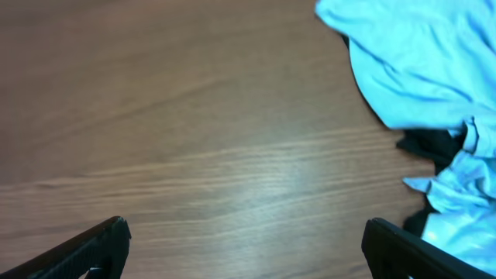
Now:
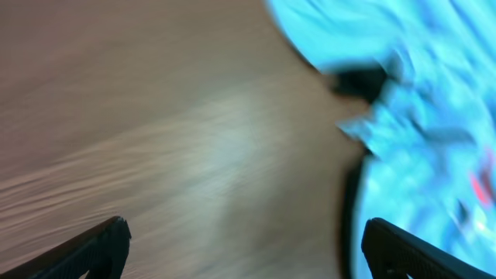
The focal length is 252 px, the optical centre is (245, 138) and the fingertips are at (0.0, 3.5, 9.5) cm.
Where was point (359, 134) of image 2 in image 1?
[422, 189]
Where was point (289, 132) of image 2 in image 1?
[350, 180]
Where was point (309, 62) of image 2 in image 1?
[384, 123]
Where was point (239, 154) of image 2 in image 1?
[292, 191]
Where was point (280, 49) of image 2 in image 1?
[360, 111]
